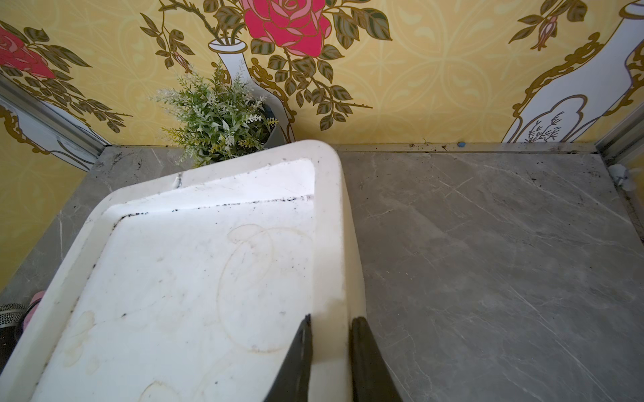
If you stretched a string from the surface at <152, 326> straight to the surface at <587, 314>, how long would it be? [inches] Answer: 18.4 in
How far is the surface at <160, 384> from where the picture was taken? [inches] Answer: 5.0 in
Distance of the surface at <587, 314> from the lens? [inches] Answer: 11.3 in
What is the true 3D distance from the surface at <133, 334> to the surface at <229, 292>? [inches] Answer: 2.7 in
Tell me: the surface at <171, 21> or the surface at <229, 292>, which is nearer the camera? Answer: The surface at <229, 292>
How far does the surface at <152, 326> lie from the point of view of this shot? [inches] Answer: 5.7 in
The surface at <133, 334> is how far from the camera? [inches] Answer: 5.7 in
